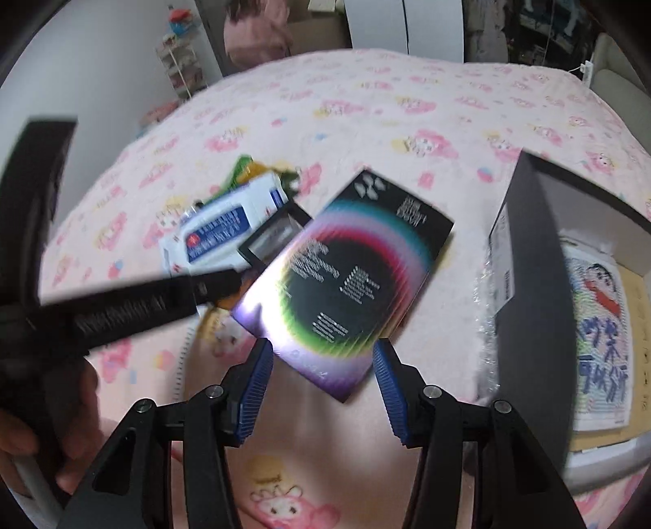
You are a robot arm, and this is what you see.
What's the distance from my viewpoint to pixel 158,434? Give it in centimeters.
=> 5.8 cm
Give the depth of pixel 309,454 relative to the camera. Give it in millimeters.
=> 154 mm
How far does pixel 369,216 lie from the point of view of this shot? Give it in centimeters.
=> 20.4 cm
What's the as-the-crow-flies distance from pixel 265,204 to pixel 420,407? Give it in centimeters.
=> 23.1 cm
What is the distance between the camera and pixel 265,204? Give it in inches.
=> 9.7 in
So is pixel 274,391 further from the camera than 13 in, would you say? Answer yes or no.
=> No
